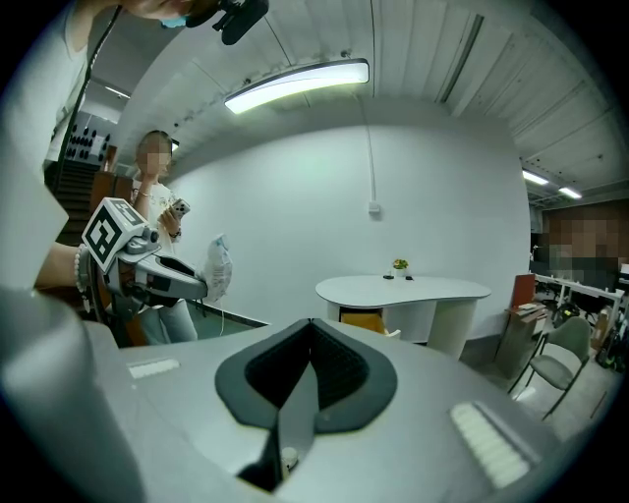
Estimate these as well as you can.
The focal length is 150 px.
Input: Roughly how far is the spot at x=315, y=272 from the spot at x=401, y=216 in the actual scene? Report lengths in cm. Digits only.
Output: 90
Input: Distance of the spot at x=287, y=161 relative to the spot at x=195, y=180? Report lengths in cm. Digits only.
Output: 165
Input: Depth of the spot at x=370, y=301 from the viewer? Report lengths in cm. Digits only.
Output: 70
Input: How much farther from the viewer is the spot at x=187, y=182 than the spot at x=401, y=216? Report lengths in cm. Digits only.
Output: 77
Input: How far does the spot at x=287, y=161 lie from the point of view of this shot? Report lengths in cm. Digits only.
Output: 139
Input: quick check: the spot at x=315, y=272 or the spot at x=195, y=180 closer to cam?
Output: spot at x=315, y=272
